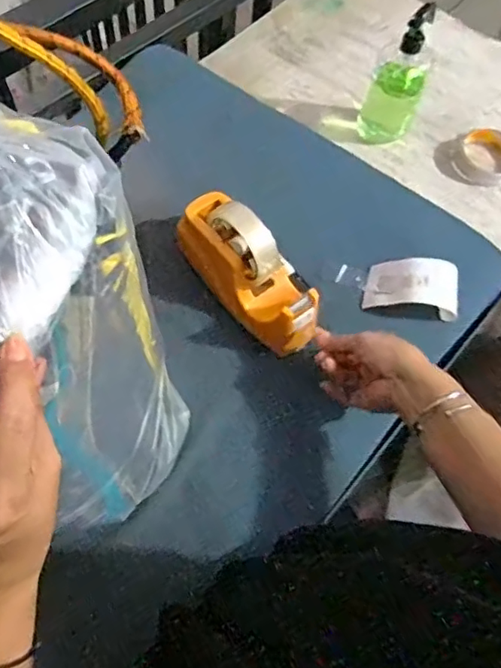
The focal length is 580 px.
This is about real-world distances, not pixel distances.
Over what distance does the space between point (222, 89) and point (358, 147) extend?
21.6cm

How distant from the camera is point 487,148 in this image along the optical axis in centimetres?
85.9

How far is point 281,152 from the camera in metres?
0.779

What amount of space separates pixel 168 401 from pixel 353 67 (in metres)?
0.657

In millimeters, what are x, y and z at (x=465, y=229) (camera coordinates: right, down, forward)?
(251, -130, 733)

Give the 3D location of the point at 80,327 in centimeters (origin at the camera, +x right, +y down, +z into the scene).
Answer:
(-9.2, -0.4, 30.2)

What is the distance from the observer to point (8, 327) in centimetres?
25.7

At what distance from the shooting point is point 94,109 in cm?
61.8

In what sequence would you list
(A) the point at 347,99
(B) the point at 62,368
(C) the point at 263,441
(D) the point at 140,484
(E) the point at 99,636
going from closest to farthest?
(B) the point at 62,368
(E) the point at 99,636
(D) the point at 140,484
(C) the point at 263,441
(A) the point at 347,99

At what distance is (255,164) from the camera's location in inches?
30.80

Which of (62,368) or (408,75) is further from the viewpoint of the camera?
(408,75)

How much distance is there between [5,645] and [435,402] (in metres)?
0.378

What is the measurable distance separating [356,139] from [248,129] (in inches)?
7.22

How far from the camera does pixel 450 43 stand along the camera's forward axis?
0.978m

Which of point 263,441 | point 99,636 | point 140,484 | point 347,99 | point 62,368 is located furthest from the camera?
point 347,99

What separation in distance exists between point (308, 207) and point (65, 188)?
0.528m

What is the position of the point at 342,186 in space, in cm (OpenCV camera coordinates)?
(11.6, -19.4, 76.1)

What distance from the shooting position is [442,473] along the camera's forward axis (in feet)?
1.668

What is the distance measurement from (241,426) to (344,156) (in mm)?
386

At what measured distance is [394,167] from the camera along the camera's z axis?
85.3 cm

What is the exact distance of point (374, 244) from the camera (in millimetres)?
742

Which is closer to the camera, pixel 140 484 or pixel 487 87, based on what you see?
pixel 140 484

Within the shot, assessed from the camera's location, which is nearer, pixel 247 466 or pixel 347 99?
pixel 247 466
